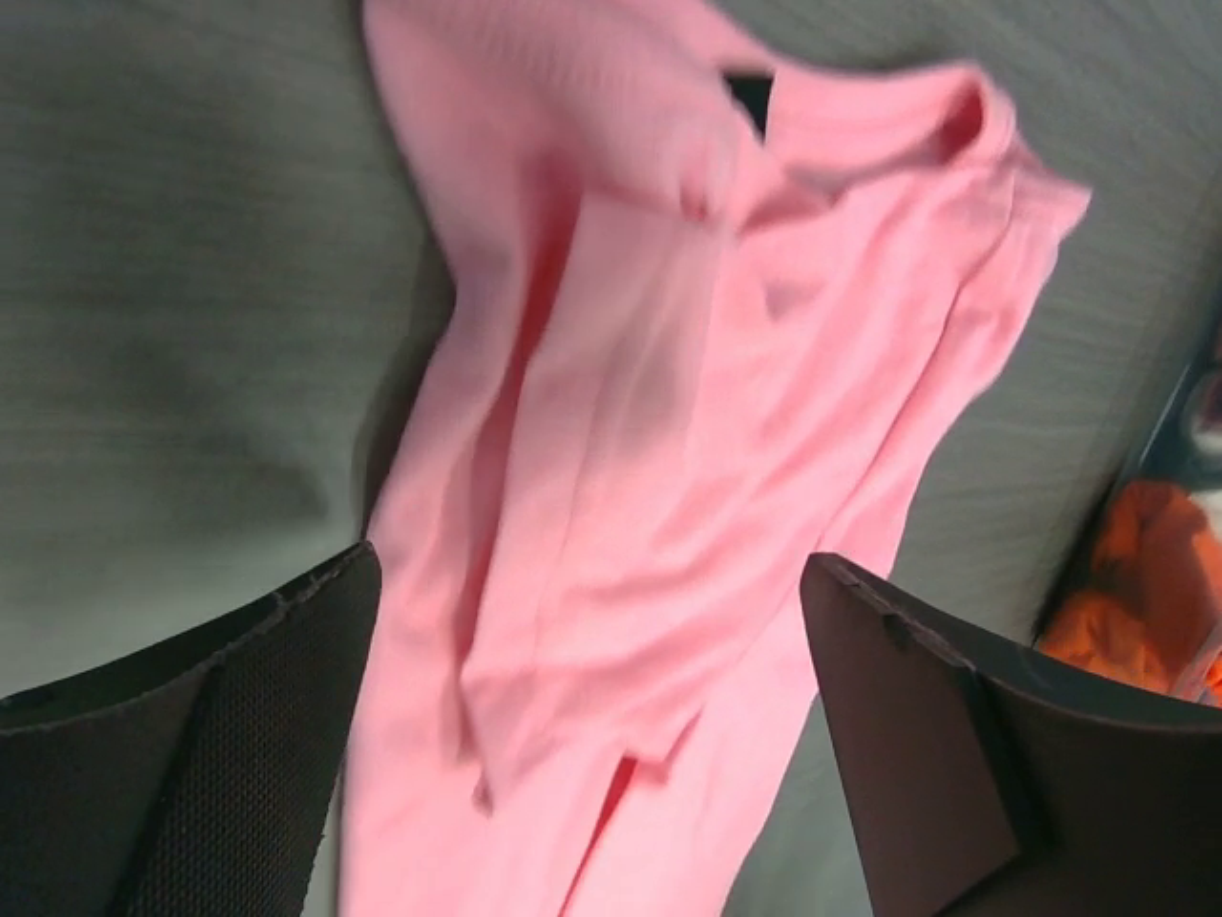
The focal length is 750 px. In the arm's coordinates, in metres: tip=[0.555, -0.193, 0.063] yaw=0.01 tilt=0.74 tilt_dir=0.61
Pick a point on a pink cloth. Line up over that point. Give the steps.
Pink cloth: pixel (718, 339)
Going straight down, the gripper lands at: (533, 505)
Error right in the picture ≈ 0.055 m
Error up in the picture ≈ 0.026 m
Picture right, in the arm's axes = (cos(yaw), sin(yaw)) = (cos(0.01), sin(0.01)) = (1.000, 0.010)
Picture up, in the arm's axes = (-sin(yaw), cos(yaw)) = (-0.010, 1.000)
Move = error right · picture right + error up · picture up = 0.055 · (1.000, 0.010) + 0.026 · (-0.010, 1.000) = (0.055, 0.027) m
Goal = tip + move = (0.555, -0.193) + (0.055, 0.027) = (0.610, -0.166) m
Length of the move = √(0.055² + 0.027²) = 0.061 m
Lined up to begin with (within 0.02 m)? 0.061 ≥ 0.02, so no
